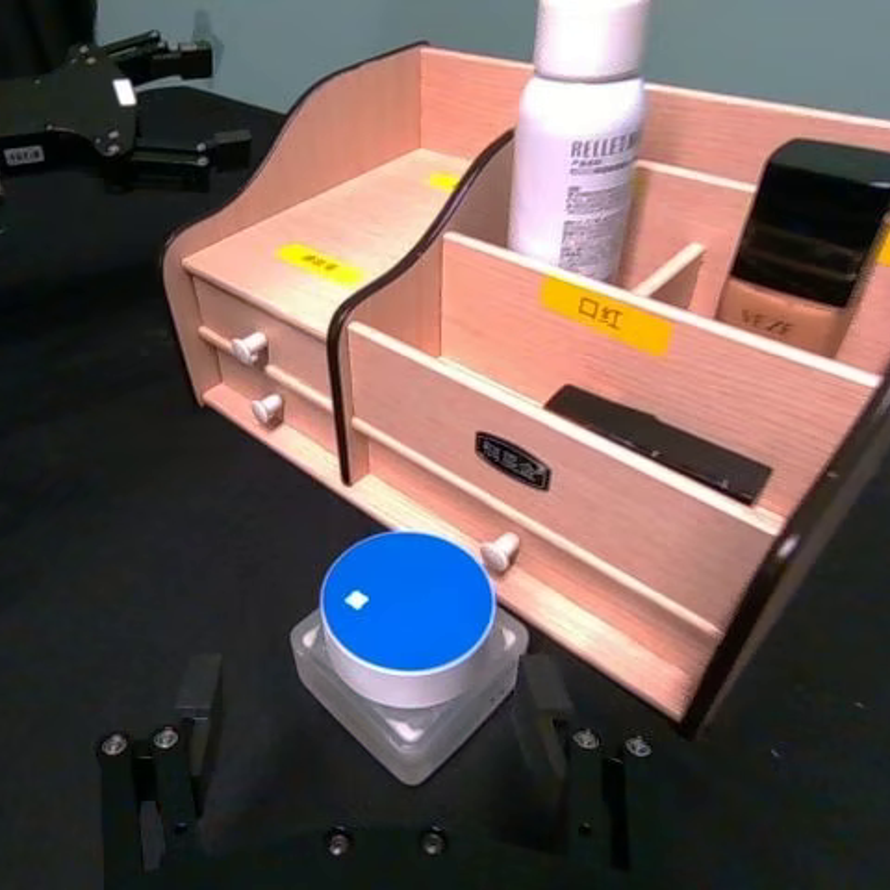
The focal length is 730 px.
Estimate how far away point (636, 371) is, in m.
0.258
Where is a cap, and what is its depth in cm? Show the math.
Location: (590, 38)
Edges: (536, 40), (644, 40)
Apparent span = 644 - 536 = 108 px
Actual span ≈ 3.3 cm
Distance from the camera = focal length * actual span / apparent span = 730 * 3.3 / 108 = 22.3 cm
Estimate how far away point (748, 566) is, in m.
0.198
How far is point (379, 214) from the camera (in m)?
0.362
